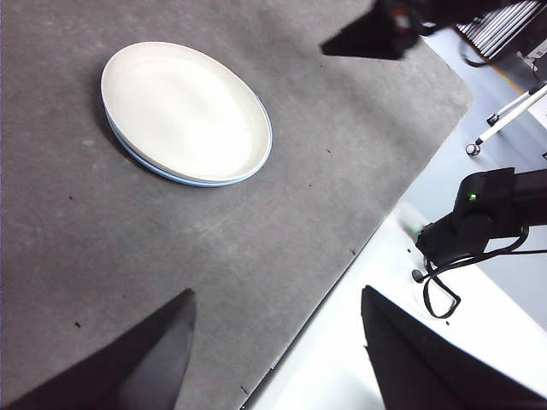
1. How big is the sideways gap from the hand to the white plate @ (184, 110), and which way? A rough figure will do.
Left 12 centimetres
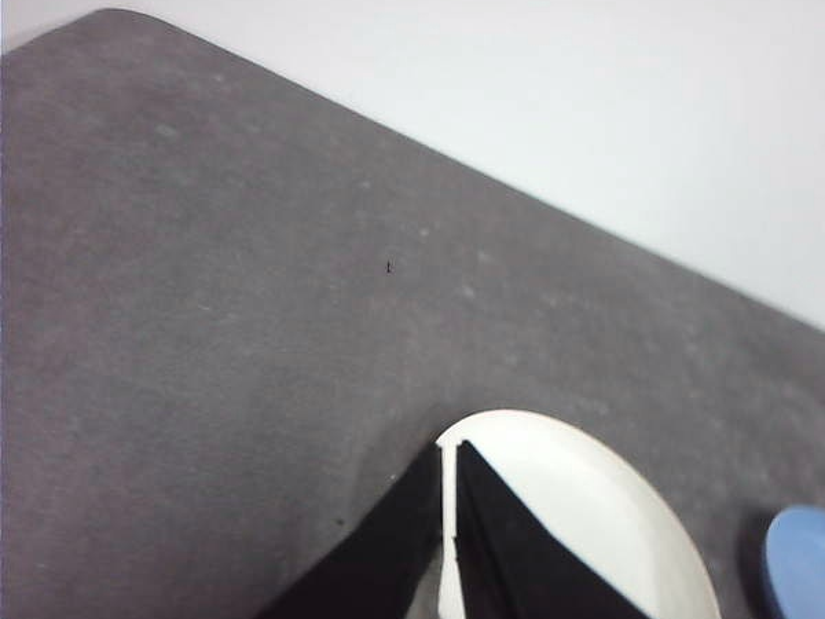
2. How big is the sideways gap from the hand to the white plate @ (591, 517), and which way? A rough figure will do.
Right 9 centimetres
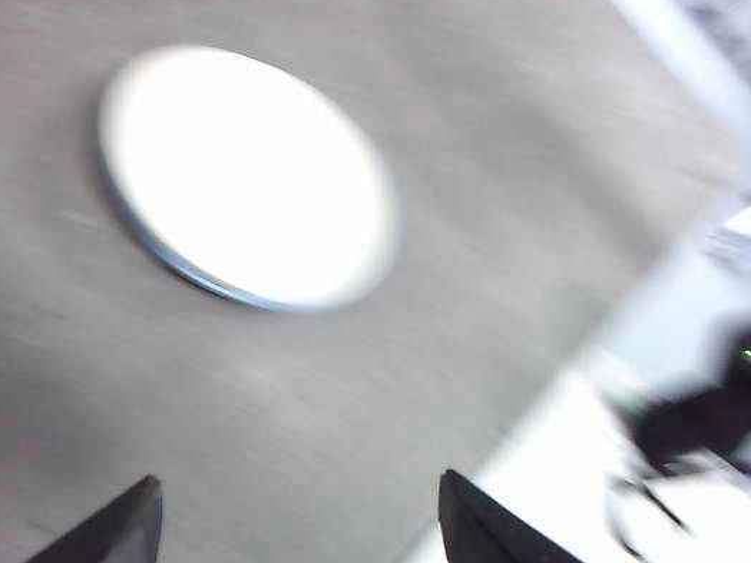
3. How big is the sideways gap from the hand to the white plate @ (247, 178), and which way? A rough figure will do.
Left 4 centimetres
